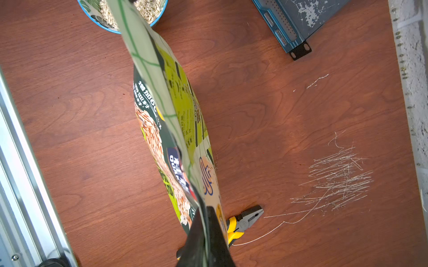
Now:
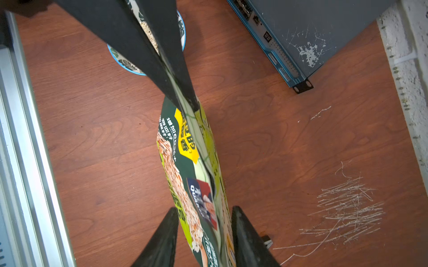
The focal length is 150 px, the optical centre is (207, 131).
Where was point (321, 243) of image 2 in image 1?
[311, 211]
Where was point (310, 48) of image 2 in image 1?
[311, 5]
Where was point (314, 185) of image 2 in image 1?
[306, 156]
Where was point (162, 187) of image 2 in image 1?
[151, 161]
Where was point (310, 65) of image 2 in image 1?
[309, 25]
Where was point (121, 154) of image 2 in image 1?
[105, 127]
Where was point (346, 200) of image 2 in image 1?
[336, 170]
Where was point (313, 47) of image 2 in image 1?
[314, 4]
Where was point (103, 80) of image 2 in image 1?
[77, 44]
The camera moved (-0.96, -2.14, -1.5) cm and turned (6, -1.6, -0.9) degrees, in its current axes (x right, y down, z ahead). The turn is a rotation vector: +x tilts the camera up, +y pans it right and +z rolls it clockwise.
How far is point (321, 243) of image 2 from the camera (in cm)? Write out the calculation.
In image 1: (311, 211)
Lens distortion: small, but non-square pixels can throw off triangulation
Estimated depth ≈ 30.5 cm
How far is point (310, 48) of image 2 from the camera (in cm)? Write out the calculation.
In image 1: (311, 5)
Lens distortion: small, but non-square pixels can throw off triangulation
Estimated depth ≈ 26.9 cm
